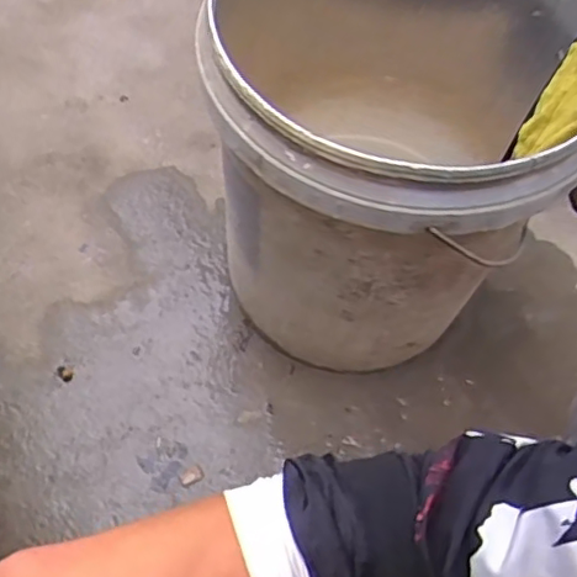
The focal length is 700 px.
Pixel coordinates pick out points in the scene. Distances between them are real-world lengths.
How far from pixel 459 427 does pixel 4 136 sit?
0.651m

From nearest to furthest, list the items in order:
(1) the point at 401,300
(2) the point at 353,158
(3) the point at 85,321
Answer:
(2) the point at 353,158 → (1) the point at 401,300 → (3) the point at 85,321

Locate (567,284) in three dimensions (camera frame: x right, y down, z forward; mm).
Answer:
(326, -5, 838)

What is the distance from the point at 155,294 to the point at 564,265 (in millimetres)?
481

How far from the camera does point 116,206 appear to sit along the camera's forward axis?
827mm

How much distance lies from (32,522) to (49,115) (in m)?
0.512

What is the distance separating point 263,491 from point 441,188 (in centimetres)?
22.1

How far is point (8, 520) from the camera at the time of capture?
64.2 centimetres

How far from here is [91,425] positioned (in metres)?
0.696

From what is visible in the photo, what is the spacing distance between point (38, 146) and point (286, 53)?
1.188 ft

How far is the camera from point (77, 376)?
0.723 meters

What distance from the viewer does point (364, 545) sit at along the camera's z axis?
1.080ft

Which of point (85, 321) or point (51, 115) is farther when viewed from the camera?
point (51, 115)

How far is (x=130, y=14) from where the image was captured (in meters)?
0.961

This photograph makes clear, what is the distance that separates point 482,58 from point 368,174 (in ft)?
1.015

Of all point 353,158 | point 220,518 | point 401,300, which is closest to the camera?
point 220,518

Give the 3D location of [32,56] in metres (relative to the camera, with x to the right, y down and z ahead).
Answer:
(-0.341, -0.310, 0.915)

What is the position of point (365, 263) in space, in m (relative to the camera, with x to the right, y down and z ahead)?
(0.060, -0.020, 0.548)

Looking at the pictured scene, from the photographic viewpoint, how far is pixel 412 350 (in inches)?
28.52

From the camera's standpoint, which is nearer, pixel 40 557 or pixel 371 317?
pixel 40 557

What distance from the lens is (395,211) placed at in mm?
458

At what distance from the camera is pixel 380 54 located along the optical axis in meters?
0.720
